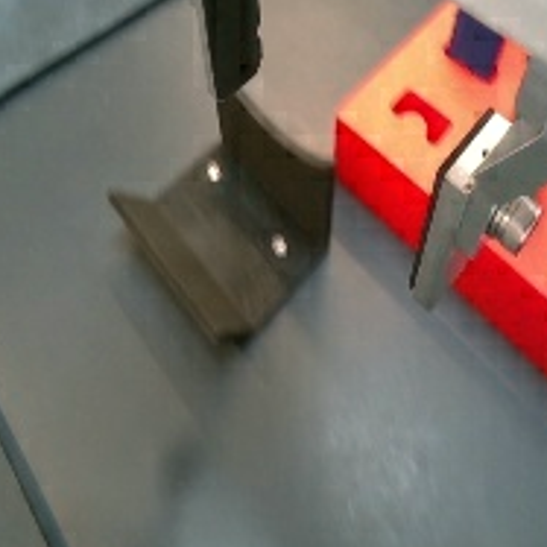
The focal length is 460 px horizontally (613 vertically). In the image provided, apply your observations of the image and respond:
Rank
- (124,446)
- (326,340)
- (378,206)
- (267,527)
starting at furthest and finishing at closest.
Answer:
(378,206)
(326,340)
(124,446)
(267,527)

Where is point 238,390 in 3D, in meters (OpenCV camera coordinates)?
(-0.022, 0.057, 0.303)

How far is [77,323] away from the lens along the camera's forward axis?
0.329 metres

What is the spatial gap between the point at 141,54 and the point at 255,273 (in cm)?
23.1

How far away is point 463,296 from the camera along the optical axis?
1.051 feet

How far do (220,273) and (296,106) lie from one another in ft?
0.490

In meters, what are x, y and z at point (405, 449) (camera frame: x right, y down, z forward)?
(0.082, 0.082, 0.282)

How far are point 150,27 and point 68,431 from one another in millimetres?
311

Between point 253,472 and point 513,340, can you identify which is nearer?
point 253,472

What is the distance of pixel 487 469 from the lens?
0.274m

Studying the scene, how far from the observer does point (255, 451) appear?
286 millimetres

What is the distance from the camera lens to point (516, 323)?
0.294 meters

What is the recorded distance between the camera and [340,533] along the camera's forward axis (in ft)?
0.868

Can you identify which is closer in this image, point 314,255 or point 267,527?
point 267,527

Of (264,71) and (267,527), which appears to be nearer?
(267,527)

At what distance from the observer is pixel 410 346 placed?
1.013ft

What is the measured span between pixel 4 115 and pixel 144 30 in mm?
143

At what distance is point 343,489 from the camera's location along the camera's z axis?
0.274m

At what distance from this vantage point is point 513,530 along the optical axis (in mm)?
259

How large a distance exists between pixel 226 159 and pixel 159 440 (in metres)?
0.172

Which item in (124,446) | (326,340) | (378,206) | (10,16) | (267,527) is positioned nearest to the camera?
(267,527)

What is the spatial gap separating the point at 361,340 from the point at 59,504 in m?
0.201

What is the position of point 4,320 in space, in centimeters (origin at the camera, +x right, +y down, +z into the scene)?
(-18.9, 2.4, 33.2)
